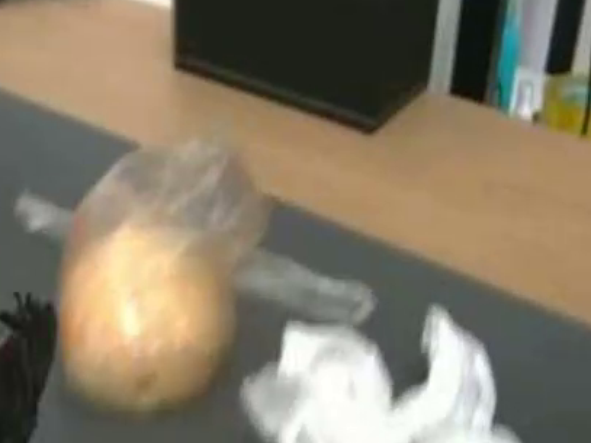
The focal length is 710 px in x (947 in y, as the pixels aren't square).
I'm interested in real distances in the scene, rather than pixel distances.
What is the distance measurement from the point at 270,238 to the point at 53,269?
0.415ft

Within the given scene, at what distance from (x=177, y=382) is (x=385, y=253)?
160 mm

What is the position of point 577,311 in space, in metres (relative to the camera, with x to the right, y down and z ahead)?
(0.155, 0.037, 0.385)

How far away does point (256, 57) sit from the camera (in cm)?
62.5

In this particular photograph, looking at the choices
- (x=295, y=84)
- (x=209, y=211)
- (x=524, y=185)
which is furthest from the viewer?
(x=295, y=84)

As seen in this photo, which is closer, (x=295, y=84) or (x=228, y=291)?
(x=228, y=291)

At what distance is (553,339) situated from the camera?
0.365m

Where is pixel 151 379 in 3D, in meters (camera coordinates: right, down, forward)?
(-0.062, 0.051, 0.301)

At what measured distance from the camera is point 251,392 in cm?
27.6

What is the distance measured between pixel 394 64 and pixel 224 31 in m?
0.155

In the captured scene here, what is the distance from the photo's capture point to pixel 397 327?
36.1cm

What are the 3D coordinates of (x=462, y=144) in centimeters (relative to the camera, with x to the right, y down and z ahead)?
(13.1, -4.4, 56.2)

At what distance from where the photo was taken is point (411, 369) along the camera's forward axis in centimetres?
33.6

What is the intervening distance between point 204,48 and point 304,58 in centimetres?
10.7

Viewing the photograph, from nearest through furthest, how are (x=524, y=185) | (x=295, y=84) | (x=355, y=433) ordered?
(x=355, y=433) < (x=524, y=185) < (x=295, y=84)

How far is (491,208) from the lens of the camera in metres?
0.478

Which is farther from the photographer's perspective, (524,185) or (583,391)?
(524,185)

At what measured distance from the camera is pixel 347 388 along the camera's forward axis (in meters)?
0.271

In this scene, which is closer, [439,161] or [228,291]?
[228,291]

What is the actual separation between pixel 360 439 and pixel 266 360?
85mm

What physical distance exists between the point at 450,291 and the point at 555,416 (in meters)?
0.086

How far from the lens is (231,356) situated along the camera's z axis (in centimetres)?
34.2

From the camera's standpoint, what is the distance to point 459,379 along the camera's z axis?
29.6 cm
